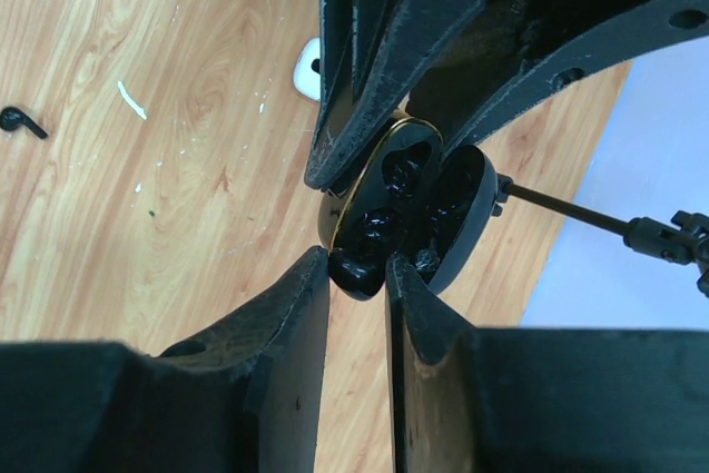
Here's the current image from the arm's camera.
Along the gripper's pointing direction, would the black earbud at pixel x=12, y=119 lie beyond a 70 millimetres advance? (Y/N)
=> Y.
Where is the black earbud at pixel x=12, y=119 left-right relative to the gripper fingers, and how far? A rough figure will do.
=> Left by 253 millimetres.
